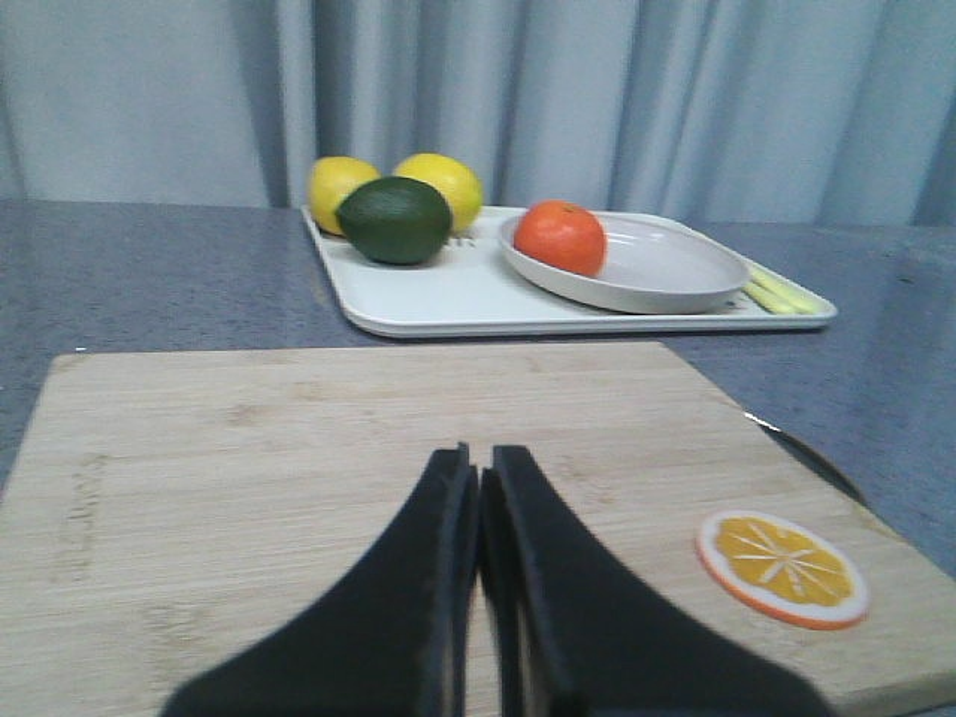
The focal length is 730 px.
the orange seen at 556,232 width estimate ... 68 millimeters
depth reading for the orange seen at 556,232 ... 530 millimeters
